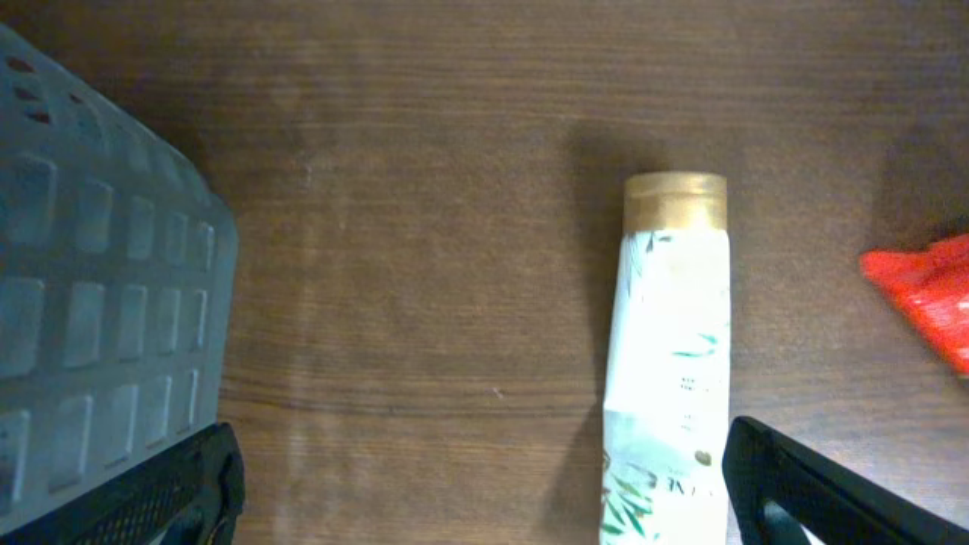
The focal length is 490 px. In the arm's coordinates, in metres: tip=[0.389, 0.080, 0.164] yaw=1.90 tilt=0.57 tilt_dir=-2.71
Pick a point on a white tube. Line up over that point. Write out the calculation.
White tube: pixel (668, 379)
Where the gripper would land: (504, 370)
Gap right in the picture ≈ 0.080 m
Gap up in the picture ≈ -0.001 m
Picture right, in the arm's axes = (cos(yaw), sin(yaw)) = (cos(1.90), sin(1.90)) = (-0.323, 0.946)
Picture up, in the arm's axes = (-sin(yaw), cos(yaw)) = (-0.946, -0.323)
Move = gap right × picture right + gap up × picture up = 0.080 × (-0.323, 0.946) + (-0.001) × (-0.946, -0.323) = (-0.025, 0.076) m
New position = tip + move = (0.389, 0.080) + (-0.025, 0.076) = (0.364, 0.156) m
Length of the move = √((-0.025)² + 0.076²) = 0.080 m
Lined up to begin with (within 0.02 m)? 0.080 ≥ 0.02, so no
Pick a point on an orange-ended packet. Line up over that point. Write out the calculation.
Orange-ended packet: pixel (924, 279)
Where the gripper would land: (504, 370)
Gap right in the picture ≈ 0.220 m
Gap up in the picture ≈ 0.050 m
Picture right, in the arm's axes = (cos(yaw), sin(yaw)) = (cos(1.90), sin(1.90)) = (-0.323, 0.946)
Picture up, in the arm's axes = (-sin(yaw), cos(yaw)) = (-0.946, -0.323)
Move = gap right × picture right + gap up × picture up = 0.220 × (-0.323, 0.946) + 0.050 × (-0.946, -0.323) = (-0.118, 0.192) m
New position = tip + move = (0.389, 0.080) + (-0.118, 0.192) = (0.271, 0.272) m
Length of the move = √((-0.118)² + 0.192²) = 0.225 m
Lined up to begin with (within 0.02 m)? 0.225 ≥ 0.02, so no
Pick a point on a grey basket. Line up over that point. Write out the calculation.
Grey basket: pixel (118, 241)
Where the gripper would land: (504, 370)
Gap right in the picture ≈ -0.131 m
Gap up in the picture ≈ 0.052 m
Picture right, in the arm's axes = (cos(yaw), sin(yaw)) = (cos(1.90), sin(1.90)) = (-0.323, 0.946)
Picture up, in the arm's axes = (-sin(yaw), cos(yaw)) = (-0.946, -0.323)
Move = gap right × picture right + gap up × picture up = -0.131 × (-0.323, 0.946) + 0.052 × (-0.946, -0.323) = (-0.007, -0.141) m
New position = tip + move = (0.389, 0.080) + (-0.007, -0.141) = (0.382, -0.061) m
Length of the move = √((-0.007)² + (-0.141)²) = 0.141 m
Lined up to begin with (within 0.02 m)? 0.141 ≥ 0.02, so no
